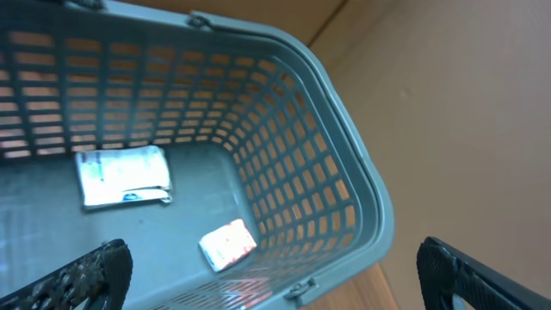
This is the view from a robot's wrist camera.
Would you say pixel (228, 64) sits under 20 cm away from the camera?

No

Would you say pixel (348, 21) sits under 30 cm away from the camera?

No

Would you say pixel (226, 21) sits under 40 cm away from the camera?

Yes

